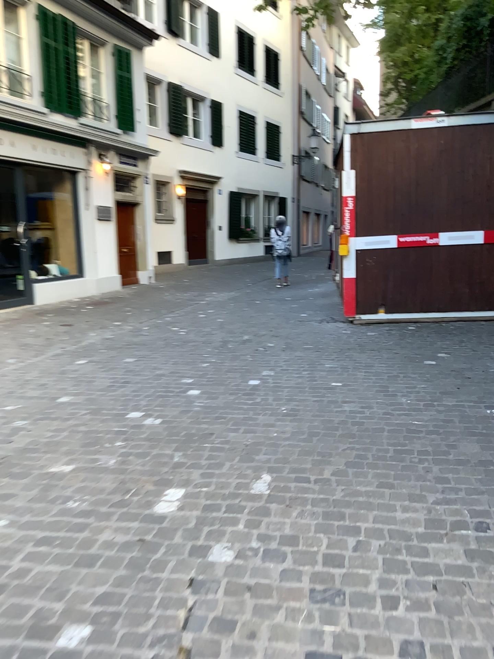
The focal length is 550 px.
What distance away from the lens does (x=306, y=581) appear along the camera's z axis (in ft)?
6.07

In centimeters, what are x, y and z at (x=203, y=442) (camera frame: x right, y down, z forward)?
(-25, 70, 319)

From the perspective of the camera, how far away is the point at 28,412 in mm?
3910

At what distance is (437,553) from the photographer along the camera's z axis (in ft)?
6.51

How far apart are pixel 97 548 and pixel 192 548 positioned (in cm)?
37

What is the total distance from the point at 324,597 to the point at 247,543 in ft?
1.34

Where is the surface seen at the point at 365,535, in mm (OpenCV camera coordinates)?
(461, 822, 2119)

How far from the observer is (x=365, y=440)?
3105mm

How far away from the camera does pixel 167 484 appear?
8.66 ft

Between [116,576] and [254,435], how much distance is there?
147 cm

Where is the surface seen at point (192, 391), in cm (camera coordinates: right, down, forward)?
(-41, 54, 430)

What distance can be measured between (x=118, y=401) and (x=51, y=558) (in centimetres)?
208

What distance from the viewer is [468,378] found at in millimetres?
4234

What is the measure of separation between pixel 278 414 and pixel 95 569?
1.87 metres

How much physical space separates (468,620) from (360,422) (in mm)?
1776

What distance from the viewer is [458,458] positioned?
280 centimetres

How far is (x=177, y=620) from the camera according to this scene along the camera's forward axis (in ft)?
5.54

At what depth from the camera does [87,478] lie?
9.00ft
